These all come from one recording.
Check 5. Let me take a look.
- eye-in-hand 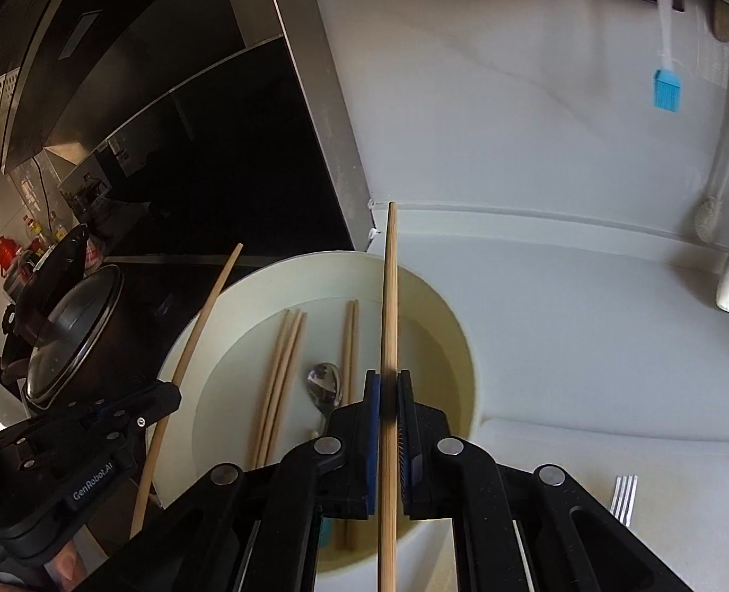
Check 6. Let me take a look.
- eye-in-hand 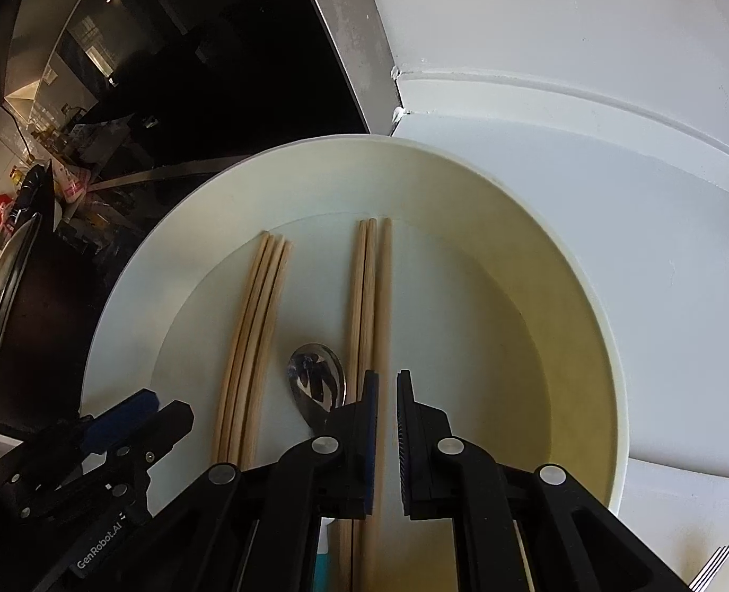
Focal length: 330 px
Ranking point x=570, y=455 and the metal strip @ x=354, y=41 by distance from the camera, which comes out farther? The metal strip @ x=354, y=41, by depth.
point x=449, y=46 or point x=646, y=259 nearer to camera That's point x=646, y=259.
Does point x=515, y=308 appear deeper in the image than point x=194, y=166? Nope
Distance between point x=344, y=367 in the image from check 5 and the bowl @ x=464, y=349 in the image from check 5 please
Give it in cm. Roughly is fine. Approximately 11 cm.
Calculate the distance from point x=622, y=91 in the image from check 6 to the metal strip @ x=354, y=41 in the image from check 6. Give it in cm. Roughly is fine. Somewhere around 21 cm.
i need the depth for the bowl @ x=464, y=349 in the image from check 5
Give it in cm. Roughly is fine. 22 cm or so.
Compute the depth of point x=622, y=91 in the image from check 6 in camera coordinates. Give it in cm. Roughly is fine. The depth is 16 cm.
